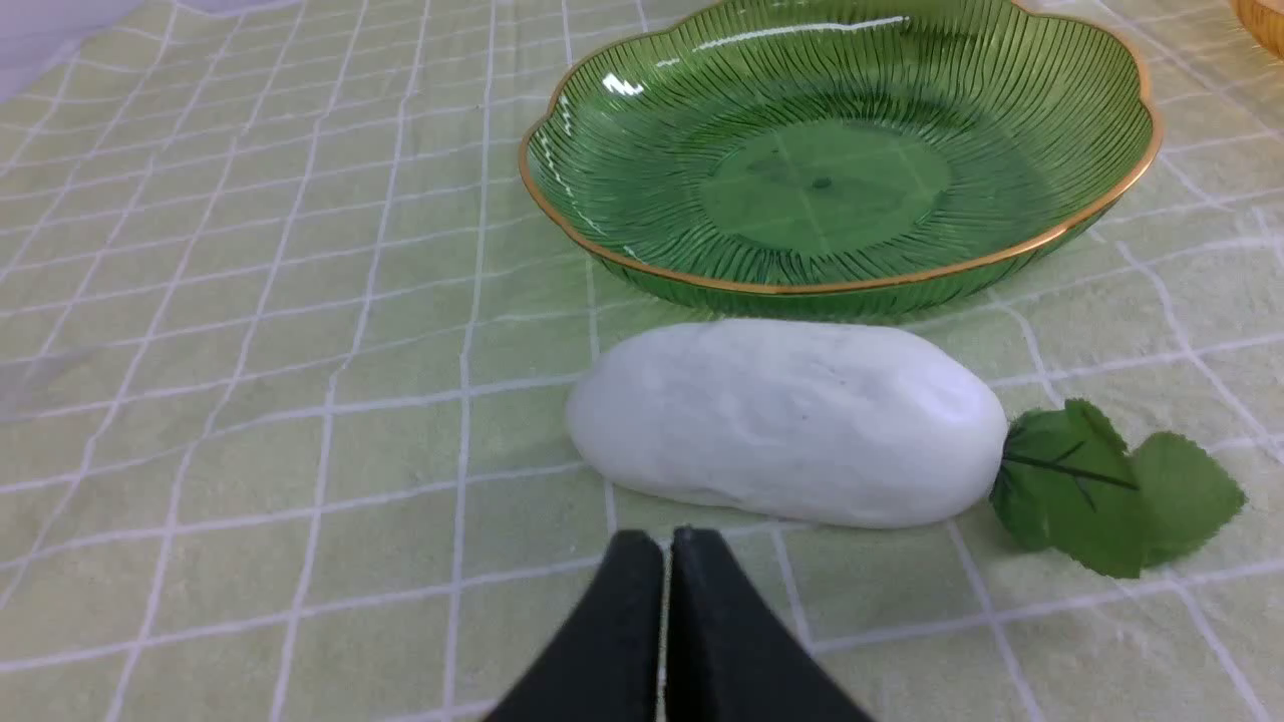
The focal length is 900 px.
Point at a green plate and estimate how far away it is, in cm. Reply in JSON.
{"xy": [809, 158], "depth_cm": 41.2}
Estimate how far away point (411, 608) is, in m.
0.26
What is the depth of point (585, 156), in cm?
40.3
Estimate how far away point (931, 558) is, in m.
0.25
